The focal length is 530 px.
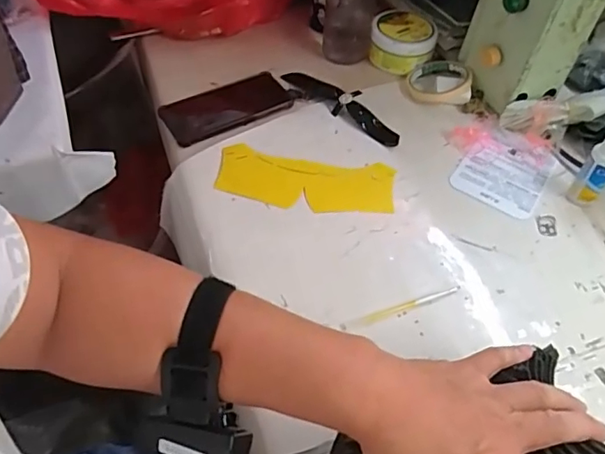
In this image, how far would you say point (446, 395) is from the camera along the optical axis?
13.41 inches

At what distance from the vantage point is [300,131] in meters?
0.734

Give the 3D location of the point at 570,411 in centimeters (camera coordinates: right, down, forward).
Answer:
(18.3, 12.5, 36.9)

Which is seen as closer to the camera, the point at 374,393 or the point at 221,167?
the point at 374,393

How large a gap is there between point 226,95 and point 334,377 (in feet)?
1.965

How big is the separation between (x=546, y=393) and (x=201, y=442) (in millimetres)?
233

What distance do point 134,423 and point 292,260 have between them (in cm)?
23.9

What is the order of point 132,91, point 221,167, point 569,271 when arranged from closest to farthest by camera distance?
point 569,271 → point 221,167 → point 132,91

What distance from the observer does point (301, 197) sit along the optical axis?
63.1 cm

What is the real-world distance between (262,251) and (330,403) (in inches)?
11.42

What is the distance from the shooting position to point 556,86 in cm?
73.6

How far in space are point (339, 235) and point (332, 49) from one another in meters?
0.444

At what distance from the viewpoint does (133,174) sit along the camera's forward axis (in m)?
1.027

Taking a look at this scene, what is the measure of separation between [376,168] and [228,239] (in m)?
0.209

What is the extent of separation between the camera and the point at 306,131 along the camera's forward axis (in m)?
0.729

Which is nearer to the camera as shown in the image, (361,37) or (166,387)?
(166,387)

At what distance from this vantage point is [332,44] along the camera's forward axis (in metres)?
0.890

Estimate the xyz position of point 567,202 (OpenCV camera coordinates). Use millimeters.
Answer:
(319, -31, 631)

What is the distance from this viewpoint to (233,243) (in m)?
0.600

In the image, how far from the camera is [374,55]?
0.847 meters

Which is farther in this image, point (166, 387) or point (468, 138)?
point (468, 138)

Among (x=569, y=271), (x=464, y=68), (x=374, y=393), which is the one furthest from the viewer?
(x=464, y=68)

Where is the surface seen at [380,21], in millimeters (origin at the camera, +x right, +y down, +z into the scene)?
(130, -341, 848)
